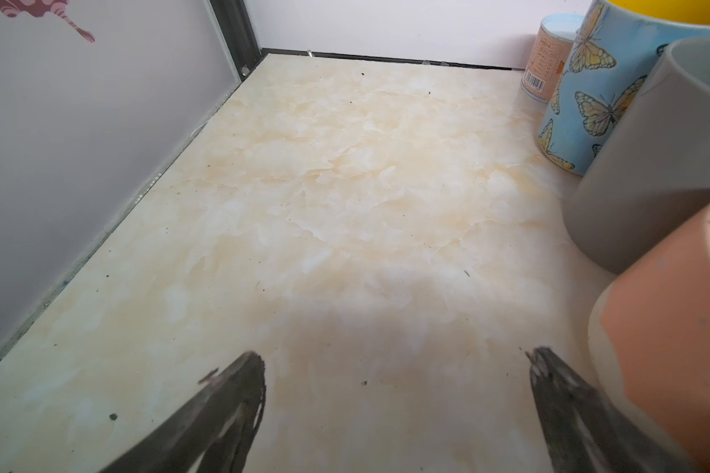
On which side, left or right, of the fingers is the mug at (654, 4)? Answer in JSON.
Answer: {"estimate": "right"}
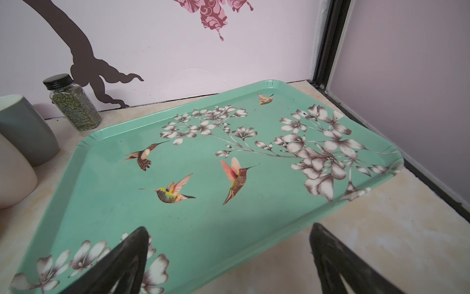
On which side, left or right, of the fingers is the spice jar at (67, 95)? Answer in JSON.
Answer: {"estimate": "left"}
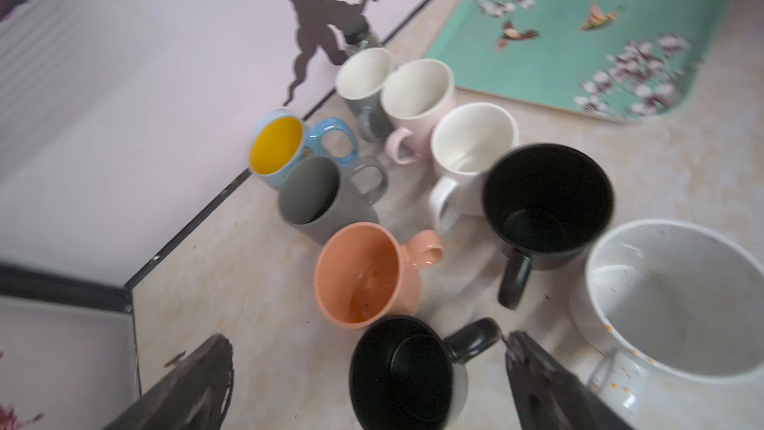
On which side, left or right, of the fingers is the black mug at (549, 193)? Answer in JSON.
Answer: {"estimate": "right"}
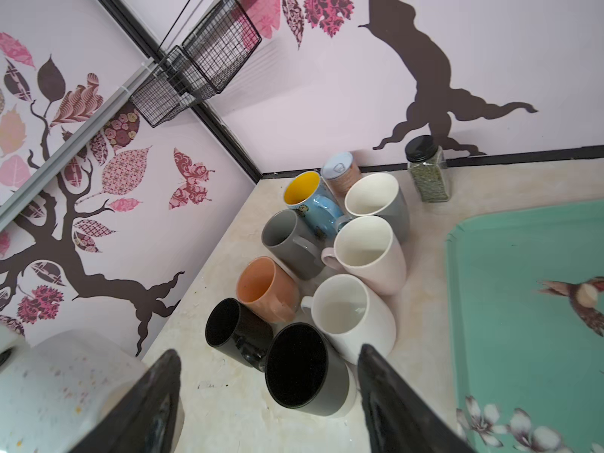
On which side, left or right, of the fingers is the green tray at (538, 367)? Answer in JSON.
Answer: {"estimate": "right"}
